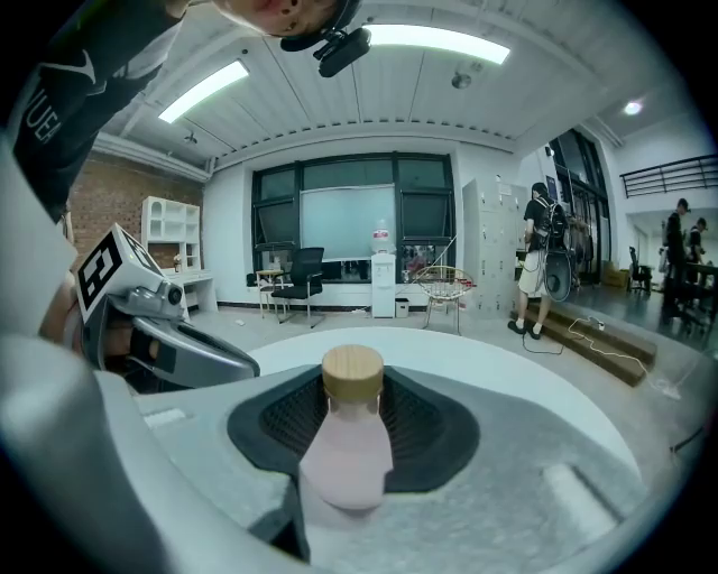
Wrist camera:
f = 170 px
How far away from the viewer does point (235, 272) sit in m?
2.77 m

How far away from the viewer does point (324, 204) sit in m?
2.79 m

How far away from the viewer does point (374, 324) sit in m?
2.08 m

